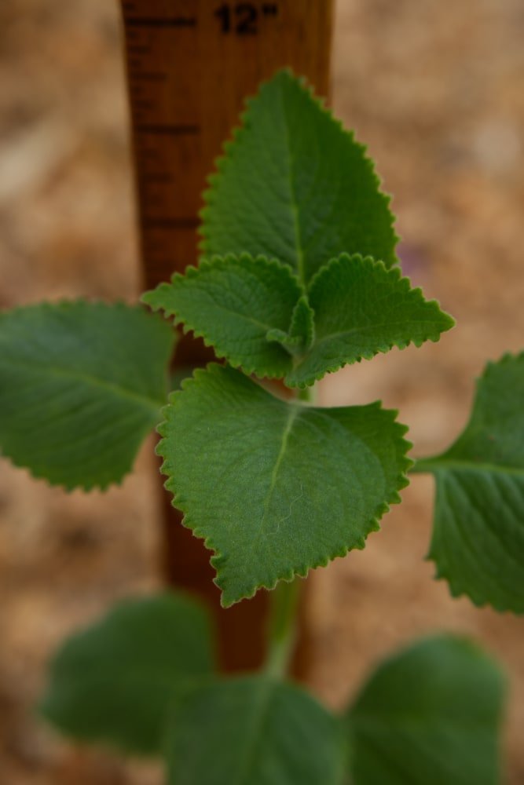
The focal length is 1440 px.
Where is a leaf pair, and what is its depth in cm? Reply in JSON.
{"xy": [298, 315], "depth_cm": 28.2}
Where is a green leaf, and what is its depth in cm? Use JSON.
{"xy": [276, 477], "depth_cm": 25.9}
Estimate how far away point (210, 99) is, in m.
0.325
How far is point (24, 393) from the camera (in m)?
0.316
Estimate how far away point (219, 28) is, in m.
0.311
